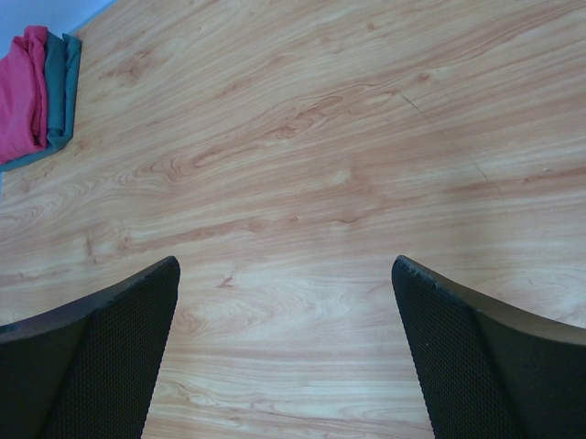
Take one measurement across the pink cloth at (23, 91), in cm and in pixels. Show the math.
Physical size ≈ 20.8 cm
Endpoints: (23, 33), (23, 155)
Size in the image = 155 - 33 = 122 px
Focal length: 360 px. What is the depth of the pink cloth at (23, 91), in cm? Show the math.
Distance = focal length · physical size / size in the image = 360 · 20.8 / 122 = 61.4 cm
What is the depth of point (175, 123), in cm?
48.8
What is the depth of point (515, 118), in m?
0.281
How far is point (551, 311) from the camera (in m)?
0.253
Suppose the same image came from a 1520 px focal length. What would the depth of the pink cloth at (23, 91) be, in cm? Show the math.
Distance = focal length · physical size / size in the image = 1520 · 20.8 / 122 = 259.1 cm
